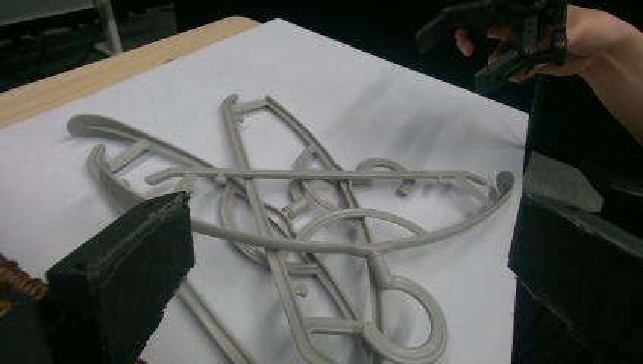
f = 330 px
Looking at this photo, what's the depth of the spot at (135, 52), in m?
Roughly 0.52 m.
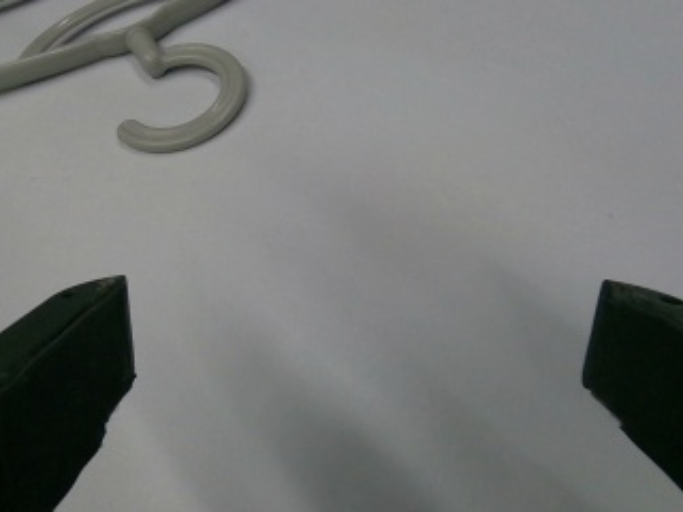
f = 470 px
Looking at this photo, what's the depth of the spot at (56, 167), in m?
Roughly 0.19 m.
